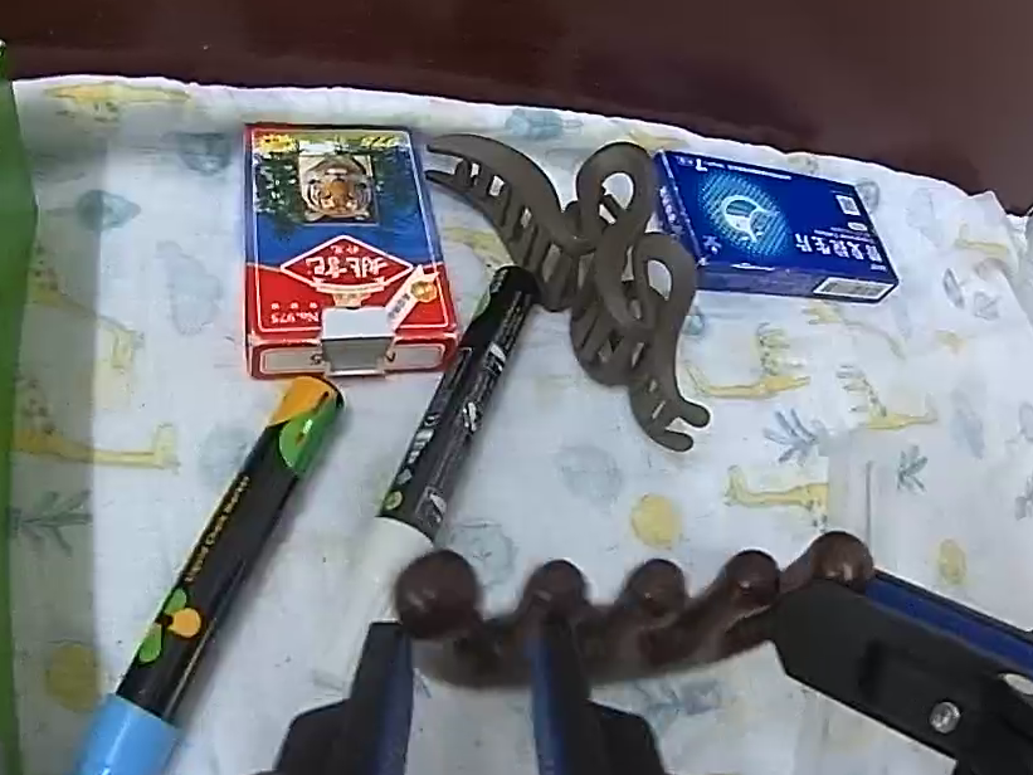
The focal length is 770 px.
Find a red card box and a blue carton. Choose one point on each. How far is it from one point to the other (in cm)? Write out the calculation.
Red card box: pixel (346, 248), depth ≈ 21.0 cm
Blue carton: pixel (771, 224), depth ≈ 27.2 cm
Difference in the image plane ≈ 15.1 cm
Depth difference = 27.2 - 21.0 = 6.2 cm
Straight-line distance = √(difference in the image plane² + depth difference²) = √(15.1² + 6.2²) = 16.3 cm
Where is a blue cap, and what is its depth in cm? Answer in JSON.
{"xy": [121, 770], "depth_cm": 14.3}
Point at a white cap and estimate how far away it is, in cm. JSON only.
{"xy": [457, 410], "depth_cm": 20.0}
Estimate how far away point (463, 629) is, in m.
0.137
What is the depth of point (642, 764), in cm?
8.7
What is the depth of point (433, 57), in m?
0.227
